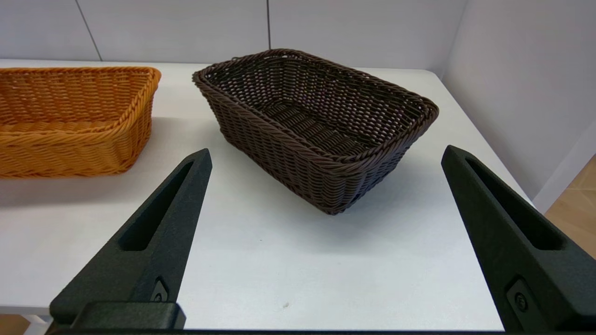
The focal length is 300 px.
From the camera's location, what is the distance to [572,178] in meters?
0.367

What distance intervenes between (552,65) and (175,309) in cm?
49.7

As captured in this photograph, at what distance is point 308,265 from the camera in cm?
28.7

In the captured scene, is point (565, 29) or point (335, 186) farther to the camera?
point (565, 29)

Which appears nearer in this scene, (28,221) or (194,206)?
(194,206)

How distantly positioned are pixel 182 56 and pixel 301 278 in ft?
2.053

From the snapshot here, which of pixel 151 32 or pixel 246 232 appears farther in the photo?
pixel 151 32

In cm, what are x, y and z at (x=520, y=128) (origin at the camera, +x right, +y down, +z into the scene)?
(31.9, -5.9, 43.0)

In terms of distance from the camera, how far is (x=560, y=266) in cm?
7.1

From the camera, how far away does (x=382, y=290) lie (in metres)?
0.266

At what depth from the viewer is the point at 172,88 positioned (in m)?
0.601

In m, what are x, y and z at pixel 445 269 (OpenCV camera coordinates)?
(0.138, 0.094, 0.281)

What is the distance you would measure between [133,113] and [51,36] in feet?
1.811

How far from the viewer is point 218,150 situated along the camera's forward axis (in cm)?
43.7

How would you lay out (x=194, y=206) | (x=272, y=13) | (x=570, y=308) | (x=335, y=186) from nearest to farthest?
(x=570, y=308), (x=194, y=206), (x=335, y=186), (x=272, y=13)

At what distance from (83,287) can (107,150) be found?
34.2 cm

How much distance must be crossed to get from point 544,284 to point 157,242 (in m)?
0.095

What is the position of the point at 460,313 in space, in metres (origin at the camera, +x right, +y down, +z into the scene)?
(0.135, 0.120, 0.249)

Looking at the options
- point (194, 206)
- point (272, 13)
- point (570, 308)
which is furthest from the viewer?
point (272, 13)

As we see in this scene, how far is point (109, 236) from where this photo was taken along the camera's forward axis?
315 mm

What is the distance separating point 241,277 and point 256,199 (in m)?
0.102

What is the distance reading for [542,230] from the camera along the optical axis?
8.3 cm

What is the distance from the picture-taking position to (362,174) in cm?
28.4
